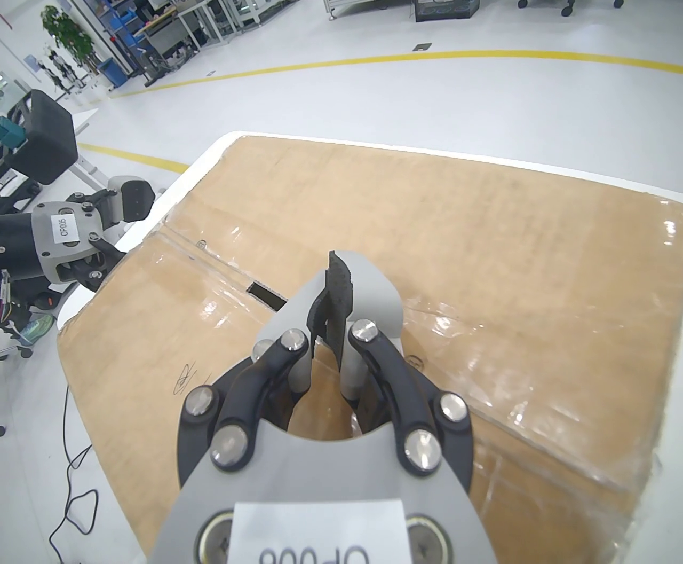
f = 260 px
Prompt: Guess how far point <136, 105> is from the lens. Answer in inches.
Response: 142.3

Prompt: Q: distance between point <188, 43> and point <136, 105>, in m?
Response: 1.369

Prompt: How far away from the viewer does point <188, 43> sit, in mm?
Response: 3871

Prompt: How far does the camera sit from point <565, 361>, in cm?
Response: 8.4

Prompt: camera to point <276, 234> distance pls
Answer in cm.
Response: 16.4

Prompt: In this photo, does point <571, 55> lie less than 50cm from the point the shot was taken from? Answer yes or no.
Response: No.

